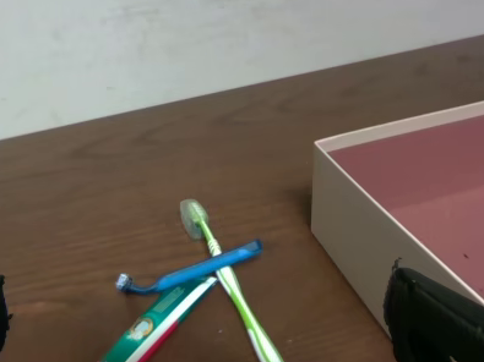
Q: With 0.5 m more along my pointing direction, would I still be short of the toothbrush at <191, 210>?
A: no
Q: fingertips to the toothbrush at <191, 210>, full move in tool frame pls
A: 0.003 m right; 0.140 m down; 0.237 m forward
